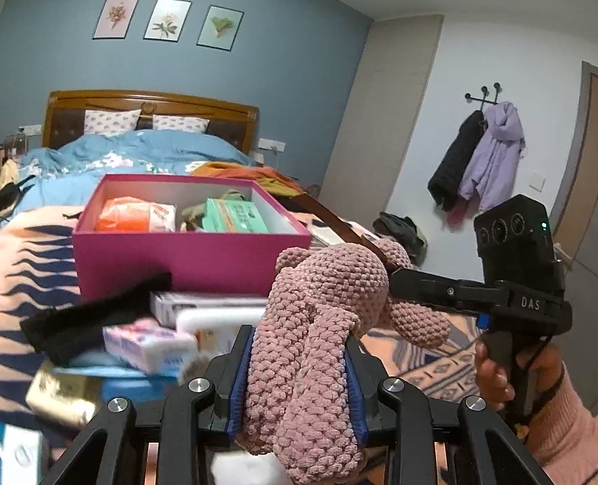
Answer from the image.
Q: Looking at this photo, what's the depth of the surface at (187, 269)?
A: approximately 294mm
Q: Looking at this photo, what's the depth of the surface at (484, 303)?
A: approximately 129mm
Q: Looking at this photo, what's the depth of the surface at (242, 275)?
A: approximately 334mm
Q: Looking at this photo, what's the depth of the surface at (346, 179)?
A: approximately 2472mm
